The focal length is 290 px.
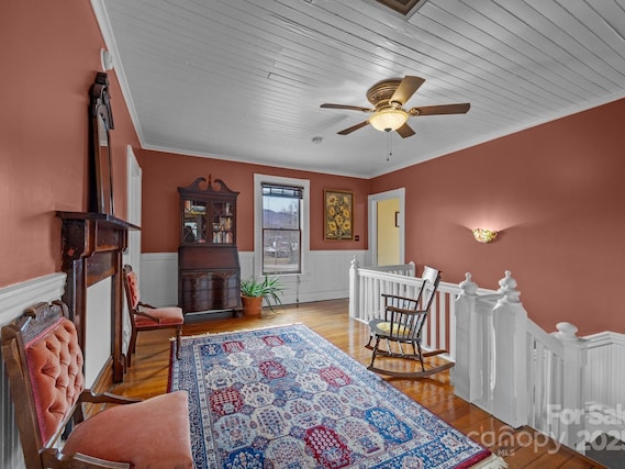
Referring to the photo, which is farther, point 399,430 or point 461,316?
point 461,316

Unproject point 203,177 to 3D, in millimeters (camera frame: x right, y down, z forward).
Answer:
(-1804, -941, 4700)

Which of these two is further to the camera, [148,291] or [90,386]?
[148,291]

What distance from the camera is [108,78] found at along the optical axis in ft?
6.66

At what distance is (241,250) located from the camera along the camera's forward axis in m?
5.02

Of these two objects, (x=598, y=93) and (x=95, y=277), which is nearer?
(x=95, y=277)

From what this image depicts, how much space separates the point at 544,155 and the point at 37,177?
14.5 feet

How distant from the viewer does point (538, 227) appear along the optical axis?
337 centimetres

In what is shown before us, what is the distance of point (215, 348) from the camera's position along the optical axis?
310 cm

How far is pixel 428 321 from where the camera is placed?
327 centimetres

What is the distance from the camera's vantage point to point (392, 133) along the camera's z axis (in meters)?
3.92

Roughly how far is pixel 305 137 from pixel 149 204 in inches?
102

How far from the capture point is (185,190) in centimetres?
440

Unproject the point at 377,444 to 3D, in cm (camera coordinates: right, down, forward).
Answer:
(39, 127, 174)

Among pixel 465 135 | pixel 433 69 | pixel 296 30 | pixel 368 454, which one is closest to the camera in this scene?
pixel 368 454

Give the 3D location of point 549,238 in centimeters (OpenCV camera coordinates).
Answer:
(267, 5, 328)

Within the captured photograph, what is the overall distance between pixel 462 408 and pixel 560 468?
23.8 inches

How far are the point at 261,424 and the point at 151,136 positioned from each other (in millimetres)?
3871

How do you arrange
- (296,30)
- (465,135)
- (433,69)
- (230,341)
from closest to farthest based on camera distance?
(296,30), (433,69), (230,341), (465,135)

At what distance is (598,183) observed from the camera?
2.91 metres

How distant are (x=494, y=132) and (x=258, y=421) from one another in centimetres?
425

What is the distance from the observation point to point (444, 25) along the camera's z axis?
1.92 m

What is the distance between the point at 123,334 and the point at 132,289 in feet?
1.44
